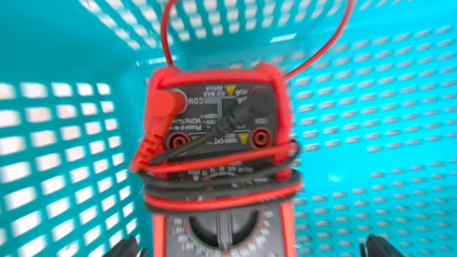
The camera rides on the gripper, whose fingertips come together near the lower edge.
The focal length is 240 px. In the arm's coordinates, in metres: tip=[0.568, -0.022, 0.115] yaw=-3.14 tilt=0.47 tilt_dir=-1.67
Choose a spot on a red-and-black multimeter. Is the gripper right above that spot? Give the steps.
Red-and-black multimeter: at (221, 167)
Going straight down, the gripper lands at: (249, 222)
Gap right in the image ≈ -0.013 m
Gap up in the image ≈ 0.028 m
Image right, in the arm's axes = (cos(yaw), sin(yaw)) = (cos(-3.14), sin(-3.14)) = (-1.000, -0.002)
Image up, in the arm's axes = (-sin(yaw), cos(yaw)) = (0.002, -1.000)
Move = gap right · image right + gap up · image up = -0.013 · (-1.000, -0.002) + 0.028 · (0.002, -1.000) = (0.013, -0.028) m
New position = tip + move = (0.568, -0.022) + (0.013, -0.028) = (0.581, -0.050) m
Distance to move = √(0.013² + (-0.028)²) = 0.031 m
Lined up (within 0.02 m)? 0.031 ≥ 0.02, so no
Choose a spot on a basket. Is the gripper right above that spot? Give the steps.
Basket: at (397, 130)
Going straight down, the gripper lands at: (249, 222)
Gap right in the image ≈ 0.112 m
Gap up in the image ≈ 0.041 m
Image right, in the arm's axes = (cos(yaw), sin(yaw)) = (cos(-3.14), sin(-3.14)) = (-1.000, -0.002)
Image up, in the arm's axes = (-sin(yaw), cos(yaw)) = (0.002, -1.000)
Move = gap right · image right + gap up · image up = 0.112 · (-1.000, -0.002) + 0.041 · (0.002, -1.000) = (-0.112, -0.041) m
New position = tip + move = (0.568, -0.022) + (-0.112, -0.041) = (0.456, -0.063) m
Distance to move = √((-0.112)² + (-0.041)²) = 0.119 m
Lined up (within 0.02 m)? 0.119 ≥ 0.02, so no
